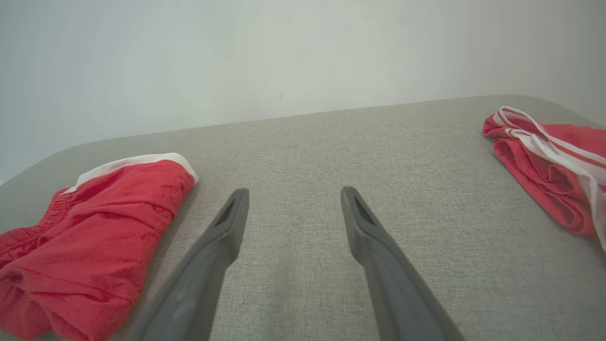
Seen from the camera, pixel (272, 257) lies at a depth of 0.18 m.
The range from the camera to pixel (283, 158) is 0.29 m.
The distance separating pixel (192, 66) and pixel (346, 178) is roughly 0.53 m.
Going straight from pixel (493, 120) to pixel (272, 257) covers 0.28 m.
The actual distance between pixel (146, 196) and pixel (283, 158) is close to 0.15 m.
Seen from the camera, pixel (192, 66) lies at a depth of 0.56 m.
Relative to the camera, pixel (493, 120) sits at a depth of 0.26 m.
